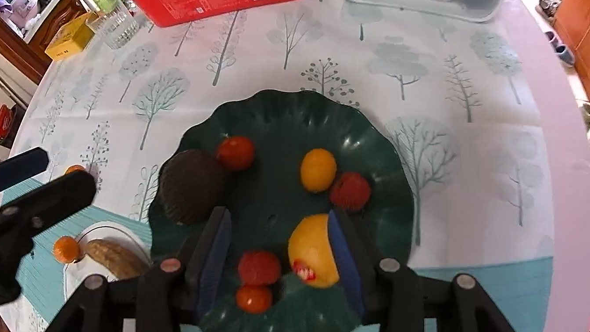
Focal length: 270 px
**Question:** Compared to the small yellow fruit at (318, 169), does the dark brown ridged fruit at (192, 186) lie to the left or the right in this wrist-camera image?
**Answer:** left

**Question:** in this photo, which way does the green plate at (392, 158) have to slide to end up at the dark brown ridged fruit at (192, 186): right or left?
**Answer:** left

**Question:** hey, in this photo is the cherry tomato at (254, 298) on the left or right side of the green plate at (392, 158)?
**Answer:** left

**Question:** If the dark brown ridged fruit at (192, 186) were slid to the red lychee, which way would it move in the image, down or up?
**Answer:** down

**Question:** If the small yellow fruit at (318, 169) marks the destination, how far should the red lychee at (259, 268) travel left/right, up/down and forward/back as the camera sees it?
**Answer:** right 4.7 cm / up 7.5 cm / forward 2.5 cm

**Question:** Looking from the red lychee in the image, is the green plate at (392, 158) up or down?
**Answer:** up

**Question:** In the wrist camera image, which vertical direction is the dark brown ridged fruit at (192, 186) from the cherry tomato at (254, 298)? Reply with down or up.
**Answer:** up

**Question:** If the fingers spread to 1.5 cm, is the small yellow fruit at (318, 169) narrow enough for them?
**Answer:** no

